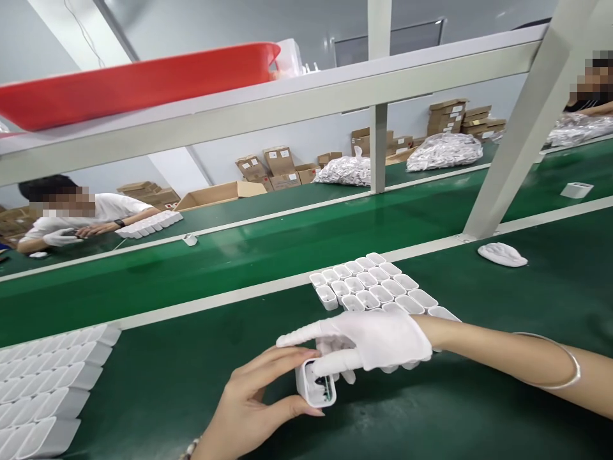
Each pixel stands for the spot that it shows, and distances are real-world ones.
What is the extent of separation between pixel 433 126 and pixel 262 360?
496.6 cm

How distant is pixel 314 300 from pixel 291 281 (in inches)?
2.82

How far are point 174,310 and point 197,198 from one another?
4.391 feet

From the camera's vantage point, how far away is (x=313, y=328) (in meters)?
0.215

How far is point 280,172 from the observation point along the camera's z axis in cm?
325.5

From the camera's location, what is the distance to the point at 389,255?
48.8cm

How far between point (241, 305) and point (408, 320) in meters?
0.352

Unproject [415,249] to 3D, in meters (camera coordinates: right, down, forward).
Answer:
(0.258, 0.062, 0.503)

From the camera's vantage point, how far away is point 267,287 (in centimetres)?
45.5

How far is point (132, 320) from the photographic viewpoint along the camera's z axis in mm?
440

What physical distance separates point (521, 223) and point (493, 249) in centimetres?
17.1

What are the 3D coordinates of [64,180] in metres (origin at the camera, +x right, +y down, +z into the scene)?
(-1.167, -0.314, 0.903)

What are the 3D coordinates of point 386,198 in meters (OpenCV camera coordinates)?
(0.310, -0.165, 0.818)

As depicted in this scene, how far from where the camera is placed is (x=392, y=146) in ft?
11.669

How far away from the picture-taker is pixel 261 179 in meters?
3.156

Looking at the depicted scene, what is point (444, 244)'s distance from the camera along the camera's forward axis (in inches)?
20.33

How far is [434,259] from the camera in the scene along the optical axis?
1.544ft

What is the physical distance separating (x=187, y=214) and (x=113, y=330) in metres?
0.791

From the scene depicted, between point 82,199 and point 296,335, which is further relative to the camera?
point 82,199
